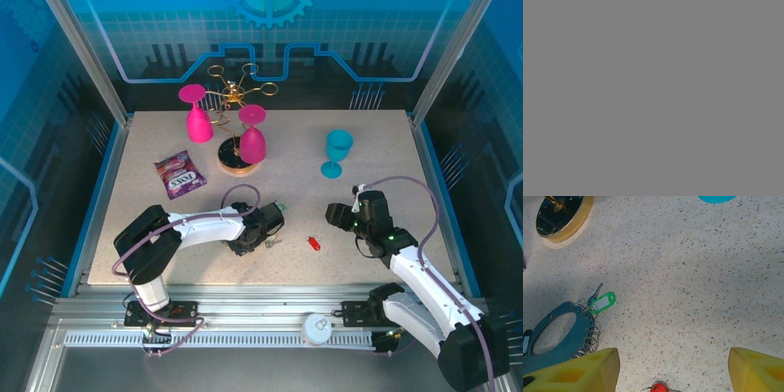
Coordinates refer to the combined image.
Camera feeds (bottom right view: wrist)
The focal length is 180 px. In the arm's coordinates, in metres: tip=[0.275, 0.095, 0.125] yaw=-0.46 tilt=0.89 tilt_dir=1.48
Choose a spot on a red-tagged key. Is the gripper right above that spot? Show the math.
Red-tagged key: pixel (659, 391)
Spot straight below the gripper: (718, 356)
Error right in the image: about -0.068 m
Error up in the image: about -0.037 m
Image right, in the arm's axes = (cos(yaw), sin(yaw)) = (cos(-0.46), sin(-0.46)) = (0.896, -0.444)
Image up, in the arm's axes = (-sin(yaw), cos(yaw)) = (0.444, 0.896)
Move = error right * image right + error up * image up = -0.068 * (0.896, -0.444) + (-0.037) * (0.444, 0.896) = (-0.077, -0.003) m
New position = tip + move = (0.275, 0.095) + (-0.077, -0.003) = (0.198, 0.092) m
Distance to move = sqrt((-0.077)^2 + (-0.003)^2) = 0.077 m
Lined up (within 0.02 m)? 0.077 >= 0.02, so no
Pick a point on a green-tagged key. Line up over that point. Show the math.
Green-tagged key: pixel (602, 302)
Spot straight below the gripper: (718, 356)
Error right in the image: about -0.169 m
Error up in the image: about 0.078 m
Image right, in the arm's axes = (cos(yaw), sin(yaw)) = (cos(-0.46), sin(-0.46)) = (0.896, -0.444)
Image up, in the arm's axes = (-sin(yaw), cos(yaw)) = (0.444, 0.896)
Move = error right * image right + error up * image up = -0.169 * (0.896, -0.444) + 0.078 * (0.444, 0.896) = (-0.117, 0.145) m
New position = tip + move = (0.275, 0.095) + (-0.117, 0.145) = (0.158, 0.240) m
Distance to move = sqrt((-0.117)^2 + 0.145^2) = 0.186 m
Lined up to begin with (within 0.02 m)? 0.186 >= 0.02, so no
